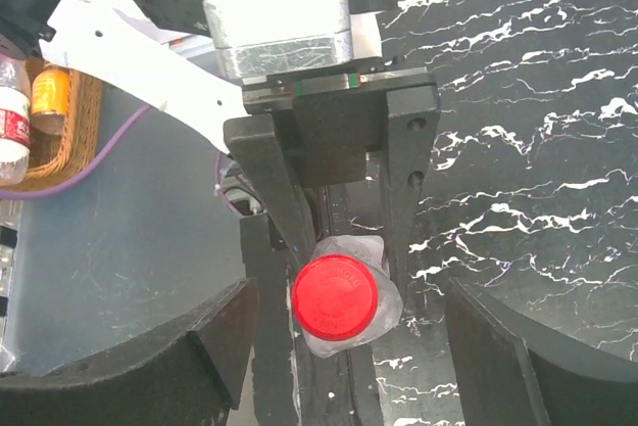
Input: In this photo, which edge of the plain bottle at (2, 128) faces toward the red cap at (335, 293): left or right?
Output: right
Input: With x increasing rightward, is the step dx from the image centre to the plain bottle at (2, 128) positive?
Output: no
